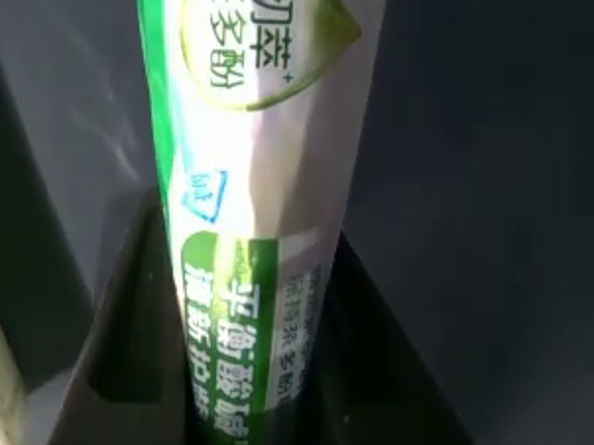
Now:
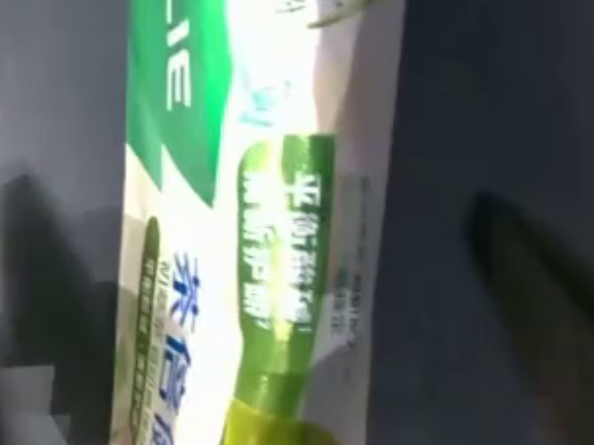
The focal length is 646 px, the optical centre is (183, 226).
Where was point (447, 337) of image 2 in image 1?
[409, 212]
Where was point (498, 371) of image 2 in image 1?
[455, 242]
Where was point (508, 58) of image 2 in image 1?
out of view
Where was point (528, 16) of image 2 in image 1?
out of view
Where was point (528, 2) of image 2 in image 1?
out of view
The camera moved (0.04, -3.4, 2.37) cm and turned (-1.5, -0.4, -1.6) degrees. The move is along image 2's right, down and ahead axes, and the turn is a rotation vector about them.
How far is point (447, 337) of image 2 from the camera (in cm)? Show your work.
Same point in image 1: (409, 212)
Lens distortion: small
With the camera's turn undone = (409, 212) rotated by (1.5, 0.4, 1.6) degrees = (415, 201)
Parallax in y = 201 - 337 = -136 px
Pixels from centre = 201 - 226 = -25 px
Depth = (focal length * move down - pixels from centre * move ahead) / parallax = (646 * (-3.4) - (-25) * 2.37) / (-136) = (-2196.4 - (-59.25)) / (-136) = -2137.15 / (-136) = 15.7 cm
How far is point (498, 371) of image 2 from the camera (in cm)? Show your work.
Same point in image 1: (455, 242)
Lens distortion: small
With the camera's turn undone = (455, 242) rotated by (1.5, 0.4, 1.6) degrees = (460, 233)
Parallax in y = 233 - 371 = -138 px
Pixels from centre = 233 - 226 = 7 px
Depth = (focal length * move down - pixels from centre * move ahead) / parallax = (646 * (-3.4) - 7 * 2.37) / (-138) = (-2196.4 - 16.59) / (-138) = -2212.99 / (-138) = 16.0 cm
